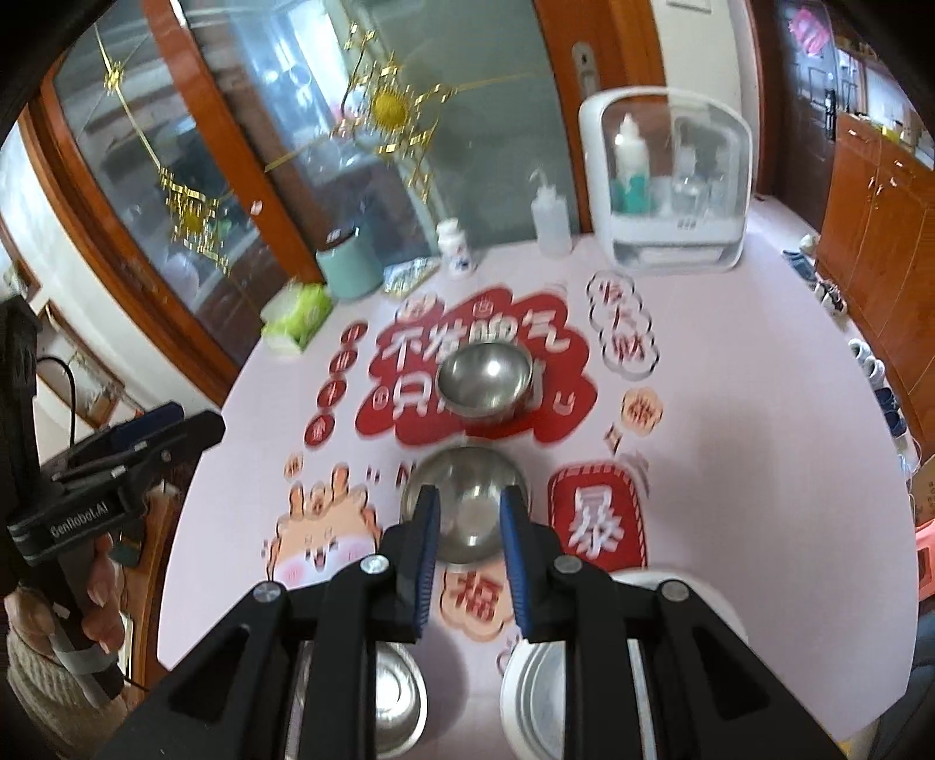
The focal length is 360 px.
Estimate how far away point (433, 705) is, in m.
0.253
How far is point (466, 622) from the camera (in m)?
0.300
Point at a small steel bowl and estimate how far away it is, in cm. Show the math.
Pixel: (485, 381)
Endpoints: (436, 382), (531, 382)
Size in pixels = 531 - 436 = 95 px
True size ~ 11.1 cm
Distance from the camera = focal length * true size / size in pixels = 360 * 11.1 / 95 = 42.1 cm
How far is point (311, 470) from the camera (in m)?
0.462
